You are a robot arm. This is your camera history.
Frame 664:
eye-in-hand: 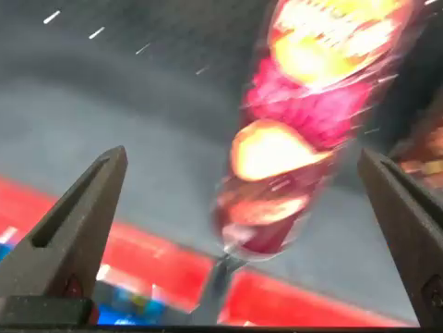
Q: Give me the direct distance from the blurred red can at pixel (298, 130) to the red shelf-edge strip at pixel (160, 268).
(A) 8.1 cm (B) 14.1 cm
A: (B)
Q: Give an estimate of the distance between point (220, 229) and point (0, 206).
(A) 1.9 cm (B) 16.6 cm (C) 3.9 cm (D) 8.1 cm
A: (B)
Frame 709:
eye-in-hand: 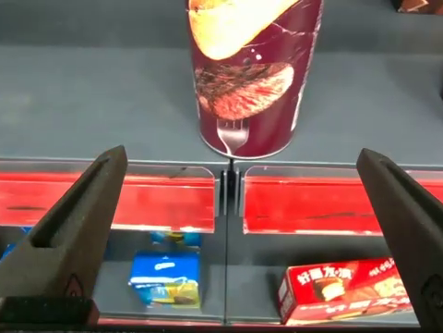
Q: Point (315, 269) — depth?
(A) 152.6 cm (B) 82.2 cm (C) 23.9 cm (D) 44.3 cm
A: (D)
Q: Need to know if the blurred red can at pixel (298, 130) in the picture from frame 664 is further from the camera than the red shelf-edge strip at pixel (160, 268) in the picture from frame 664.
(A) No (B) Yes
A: (A)
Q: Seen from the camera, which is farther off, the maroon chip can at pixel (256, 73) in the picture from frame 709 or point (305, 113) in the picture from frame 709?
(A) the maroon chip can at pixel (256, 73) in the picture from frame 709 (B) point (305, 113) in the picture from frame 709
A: (B)
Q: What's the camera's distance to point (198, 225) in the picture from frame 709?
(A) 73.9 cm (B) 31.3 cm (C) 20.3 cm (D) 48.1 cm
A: (C)
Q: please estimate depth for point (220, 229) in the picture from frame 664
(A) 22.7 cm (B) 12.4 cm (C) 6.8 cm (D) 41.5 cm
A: (A)
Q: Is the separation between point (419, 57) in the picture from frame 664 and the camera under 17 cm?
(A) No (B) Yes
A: (A)
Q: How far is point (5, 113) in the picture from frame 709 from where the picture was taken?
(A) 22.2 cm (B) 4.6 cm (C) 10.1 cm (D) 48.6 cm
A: (A)
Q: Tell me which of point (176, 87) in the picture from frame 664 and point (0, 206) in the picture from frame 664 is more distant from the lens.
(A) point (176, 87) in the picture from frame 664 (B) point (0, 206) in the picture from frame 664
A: (A)
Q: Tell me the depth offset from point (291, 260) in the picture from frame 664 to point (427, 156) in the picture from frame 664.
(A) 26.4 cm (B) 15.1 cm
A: (B)
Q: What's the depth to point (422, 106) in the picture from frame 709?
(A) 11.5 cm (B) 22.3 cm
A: (B)
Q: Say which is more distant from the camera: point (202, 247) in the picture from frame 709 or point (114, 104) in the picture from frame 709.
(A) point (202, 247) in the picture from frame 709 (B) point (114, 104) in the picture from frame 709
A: (A)
